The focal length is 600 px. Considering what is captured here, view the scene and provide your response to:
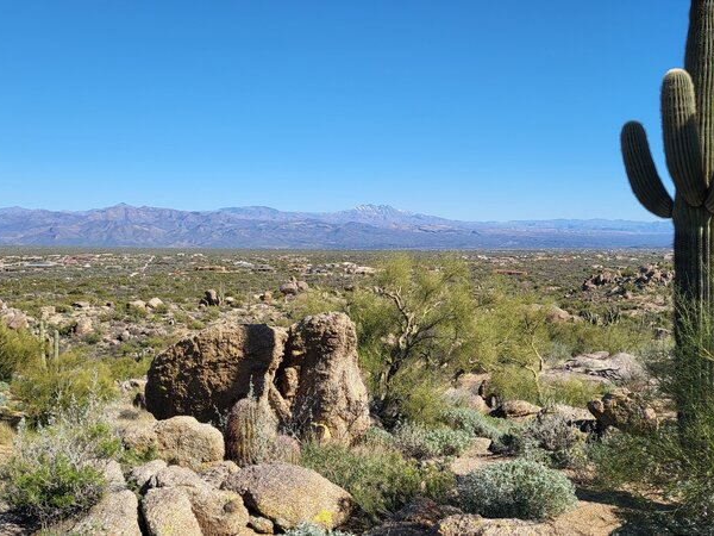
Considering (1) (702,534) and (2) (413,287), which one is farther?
(2) (413,287)

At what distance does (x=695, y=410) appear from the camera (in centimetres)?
529

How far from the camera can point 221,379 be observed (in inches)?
346

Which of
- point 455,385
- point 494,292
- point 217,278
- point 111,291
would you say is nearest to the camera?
point 494,292

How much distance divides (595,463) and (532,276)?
52.7m

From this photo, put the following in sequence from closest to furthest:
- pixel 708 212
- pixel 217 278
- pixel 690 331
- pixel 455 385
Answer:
1. pixel 690 331
2. pixel 708 212
3. pixel 455 385
4. pixel 217 278

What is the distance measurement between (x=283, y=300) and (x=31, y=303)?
1347 cm

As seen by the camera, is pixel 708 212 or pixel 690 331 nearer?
pixel 690 331

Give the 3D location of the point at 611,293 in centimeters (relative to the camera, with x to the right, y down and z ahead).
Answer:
(1806, 183, 4134)

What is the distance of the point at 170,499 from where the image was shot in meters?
5.00

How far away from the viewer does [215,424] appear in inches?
344

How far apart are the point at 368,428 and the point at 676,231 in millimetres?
5161

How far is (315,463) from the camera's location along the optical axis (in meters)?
7.10

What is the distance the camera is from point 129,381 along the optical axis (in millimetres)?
14776

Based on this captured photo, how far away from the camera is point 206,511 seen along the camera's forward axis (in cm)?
527

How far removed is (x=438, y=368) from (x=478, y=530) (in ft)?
26.7

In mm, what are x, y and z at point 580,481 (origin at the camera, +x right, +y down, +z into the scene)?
(2861, 2742, 7483)

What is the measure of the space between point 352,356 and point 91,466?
4.45 m

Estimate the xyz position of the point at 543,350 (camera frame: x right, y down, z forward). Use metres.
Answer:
(6.49, 2.89, 20.44)

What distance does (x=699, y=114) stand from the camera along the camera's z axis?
7.99 m

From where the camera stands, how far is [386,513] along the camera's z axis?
5748 mm

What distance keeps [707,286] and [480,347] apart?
554 centimetres

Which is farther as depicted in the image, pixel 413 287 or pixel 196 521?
pixel 413 287
